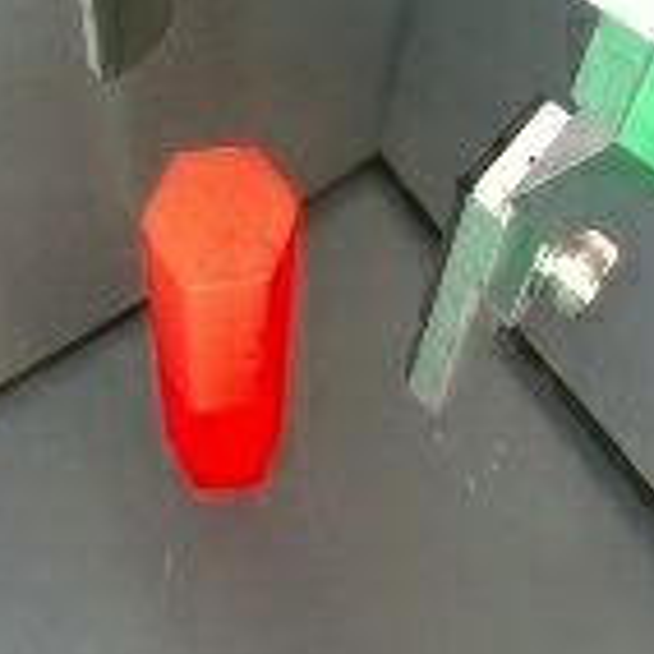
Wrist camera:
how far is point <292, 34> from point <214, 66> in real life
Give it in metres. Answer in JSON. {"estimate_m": 0.04}
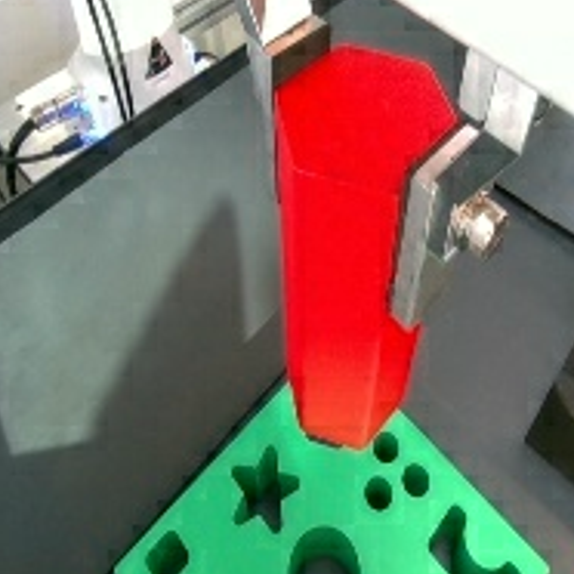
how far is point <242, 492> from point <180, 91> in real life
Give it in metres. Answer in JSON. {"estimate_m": 0.30}
